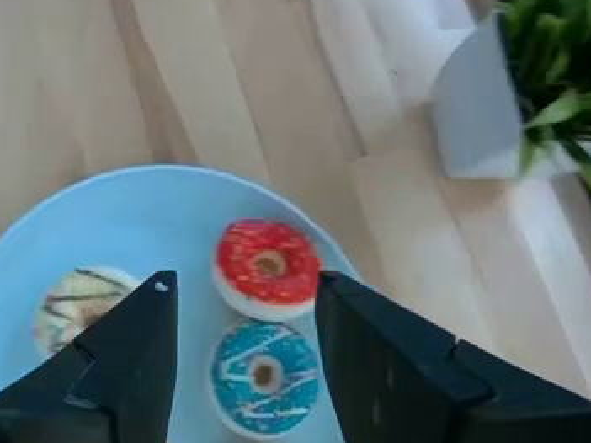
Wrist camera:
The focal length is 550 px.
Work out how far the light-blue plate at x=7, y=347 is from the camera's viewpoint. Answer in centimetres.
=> Its depth is about 20.6 centimetres.
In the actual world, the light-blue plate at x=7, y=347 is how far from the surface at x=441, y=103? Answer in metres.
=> Estimated: 0.247 metres.
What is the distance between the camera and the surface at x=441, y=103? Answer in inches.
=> About 12.2 inches.
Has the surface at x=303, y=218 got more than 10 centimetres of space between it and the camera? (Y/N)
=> Y.
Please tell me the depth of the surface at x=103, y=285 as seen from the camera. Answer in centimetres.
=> Roughly 21.6 centimetres from the viewpoint.
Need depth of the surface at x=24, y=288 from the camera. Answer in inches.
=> Estimated at 8.4 inches.
